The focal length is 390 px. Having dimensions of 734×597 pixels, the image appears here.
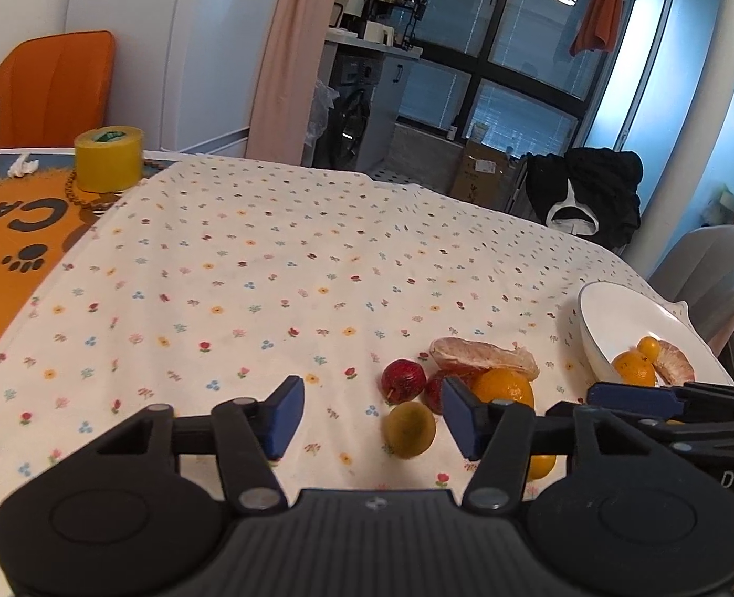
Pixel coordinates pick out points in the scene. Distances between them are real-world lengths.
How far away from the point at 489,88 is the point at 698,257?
198.4cm

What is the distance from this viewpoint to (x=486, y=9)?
6.777 feet

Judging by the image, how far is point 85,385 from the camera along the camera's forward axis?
0.536ft

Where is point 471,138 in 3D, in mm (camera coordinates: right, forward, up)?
(727, 2513, 1119)

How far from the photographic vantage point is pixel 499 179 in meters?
2.307

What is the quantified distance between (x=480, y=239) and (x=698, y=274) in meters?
1.060

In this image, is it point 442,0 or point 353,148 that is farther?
point 442,0

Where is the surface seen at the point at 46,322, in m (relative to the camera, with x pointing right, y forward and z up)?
(-0.197, 0.180, -0.016)

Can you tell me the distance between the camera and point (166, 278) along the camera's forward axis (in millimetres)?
241

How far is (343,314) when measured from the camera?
264 mm

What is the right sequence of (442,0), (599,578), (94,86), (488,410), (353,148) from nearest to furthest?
(599,578), (488,410), (94,86), (353,148), (442,0)

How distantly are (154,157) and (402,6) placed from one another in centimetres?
254.4

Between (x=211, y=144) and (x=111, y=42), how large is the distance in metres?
0.403

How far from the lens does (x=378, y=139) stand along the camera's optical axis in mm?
2375

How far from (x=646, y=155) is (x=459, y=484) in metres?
1.736

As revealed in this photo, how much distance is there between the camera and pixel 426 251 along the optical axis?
0.371 m

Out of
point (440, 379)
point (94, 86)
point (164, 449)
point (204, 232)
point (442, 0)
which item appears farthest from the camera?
point (442, 0)

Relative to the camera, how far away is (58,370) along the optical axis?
0.162 metres

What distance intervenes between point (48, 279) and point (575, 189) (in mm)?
1294

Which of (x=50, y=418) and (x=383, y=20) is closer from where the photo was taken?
(x=50, y=418)

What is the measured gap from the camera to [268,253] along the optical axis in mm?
303

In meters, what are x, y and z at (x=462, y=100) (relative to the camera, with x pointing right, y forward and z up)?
(0.676, 2.479, 1.413)

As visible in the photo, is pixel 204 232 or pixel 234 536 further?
pixel 204 232
